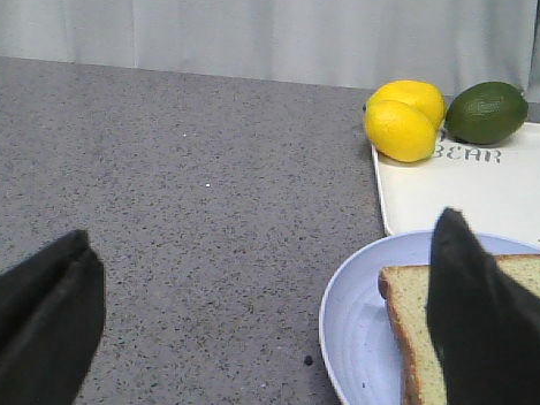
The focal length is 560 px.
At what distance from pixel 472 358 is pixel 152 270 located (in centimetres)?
35.4

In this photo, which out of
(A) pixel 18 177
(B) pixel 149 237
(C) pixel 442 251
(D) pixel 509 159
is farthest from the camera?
(D) pixel 509 159

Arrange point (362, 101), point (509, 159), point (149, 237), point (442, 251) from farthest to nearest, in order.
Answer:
point (362, 101) → point (509, 159) → point (149, 237) → point (442, 251)

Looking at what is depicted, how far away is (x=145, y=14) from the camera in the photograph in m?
0.71

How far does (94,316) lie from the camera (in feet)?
0.34

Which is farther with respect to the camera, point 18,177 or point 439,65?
point 439,65

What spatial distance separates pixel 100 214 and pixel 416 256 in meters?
0.26

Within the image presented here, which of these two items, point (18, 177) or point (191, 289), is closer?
point (191, 289)

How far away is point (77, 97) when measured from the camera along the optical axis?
675 mm

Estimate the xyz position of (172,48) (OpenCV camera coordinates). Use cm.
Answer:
(-13.0, -20.4, 73.9)

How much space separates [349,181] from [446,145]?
143mm

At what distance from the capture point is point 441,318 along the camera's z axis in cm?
10.6

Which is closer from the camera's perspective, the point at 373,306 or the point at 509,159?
the point at 373,306

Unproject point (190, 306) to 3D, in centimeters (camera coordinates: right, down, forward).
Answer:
(-5.5, 7.1, 39.9)

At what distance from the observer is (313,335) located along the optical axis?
0.39 meters

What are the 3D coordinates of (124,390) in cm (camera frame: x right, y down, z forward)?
(-8.4, 10.8, 34.2)

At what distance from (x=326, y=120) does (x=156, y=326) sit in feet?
1.19

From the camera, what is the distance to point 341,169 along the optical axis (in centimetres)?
56.9

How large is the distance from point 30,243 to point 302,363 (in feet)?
0.76

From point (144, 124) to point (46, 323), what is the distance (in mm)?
562

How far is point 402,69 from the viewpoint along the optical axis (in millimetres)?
737

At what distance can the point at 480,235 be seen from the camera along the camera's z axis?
1.421 feet

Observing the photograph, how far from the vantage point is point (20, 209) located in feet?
1.58
